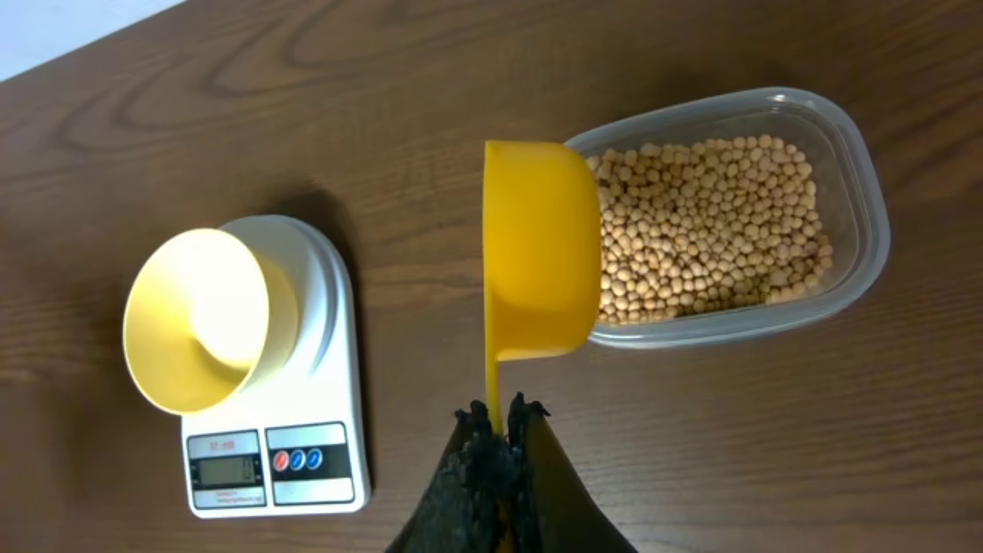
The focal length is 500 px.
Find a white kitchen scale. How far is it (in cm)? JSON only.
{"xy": [274, 444], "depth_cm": 35.6}
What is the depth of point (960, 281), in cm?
26.8
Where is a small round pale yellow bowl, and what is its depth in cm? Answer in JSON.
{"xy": [209, 320], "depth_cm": 36.3}
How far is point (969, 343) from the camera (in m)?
0.262
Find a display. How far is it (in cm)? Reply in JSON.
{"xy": [226, 469], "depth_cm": 36.8}
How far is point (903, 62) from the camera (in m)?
0.293
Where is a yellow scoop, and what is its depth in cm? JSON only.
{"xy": [544, 324], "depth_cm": 10.8}
